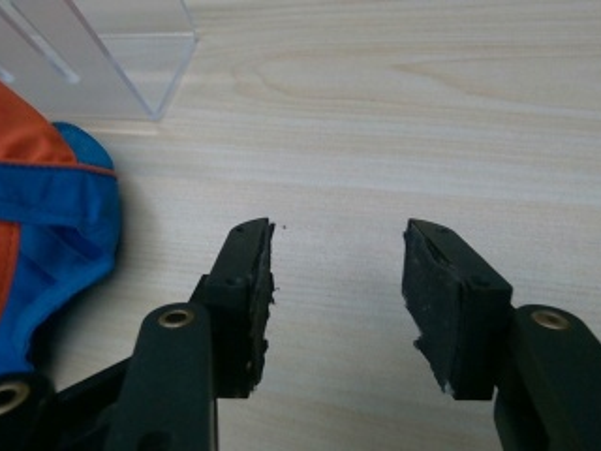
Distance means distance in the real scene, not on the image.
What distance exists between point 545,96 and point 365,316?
0.117m

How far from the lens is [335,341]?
137 mm

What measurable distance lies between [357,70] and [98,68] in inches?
4.53

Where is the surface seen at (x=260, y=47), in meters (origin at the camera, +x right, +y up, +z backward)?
(-0.021, 0.093, -0.214)

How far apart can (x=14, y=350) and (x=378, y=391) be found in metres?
0.126

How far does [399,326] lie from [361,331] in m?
0.013

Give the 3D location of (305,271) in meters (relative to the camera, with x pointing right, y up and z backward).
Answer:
(0.002, -0.017, -0.150)

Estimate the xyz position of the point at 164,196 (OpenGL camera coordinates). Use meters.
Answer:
(-0.060, 0.013, -0.180)

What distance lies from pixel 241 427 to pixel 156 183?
110mm

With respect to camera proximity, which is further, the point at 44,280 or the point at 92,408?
the point at 44,280

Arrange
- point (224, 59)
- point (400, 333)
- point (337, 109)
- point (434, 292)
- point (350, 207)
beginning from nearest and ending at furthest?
point (434, 292)
point (400, 333)
point (350, 207)
point (337, 109)
point (224, 59)

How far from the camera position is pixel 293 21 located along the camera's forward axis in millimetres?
218

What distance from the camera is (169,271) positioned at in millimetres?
162

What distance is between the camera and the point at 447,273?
7.7 centimetres

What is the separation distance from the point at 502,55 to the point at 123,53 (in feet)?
0.650

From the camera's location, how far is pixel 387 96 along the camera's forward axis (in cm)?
18.1

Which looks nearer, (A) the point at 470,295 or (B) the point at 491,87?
(A) the point at 470,295

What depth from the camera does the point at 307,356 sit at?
0.448 ft

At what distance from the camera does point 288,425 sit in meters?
0.128

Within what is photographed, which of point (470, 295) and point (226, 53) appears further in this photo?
point (226, 53)

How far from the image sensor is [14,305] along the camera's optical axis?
148 mm

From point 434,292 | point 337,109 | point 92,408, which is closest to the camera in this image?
point 92,408

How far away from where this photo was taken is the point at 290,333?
0.141 metres
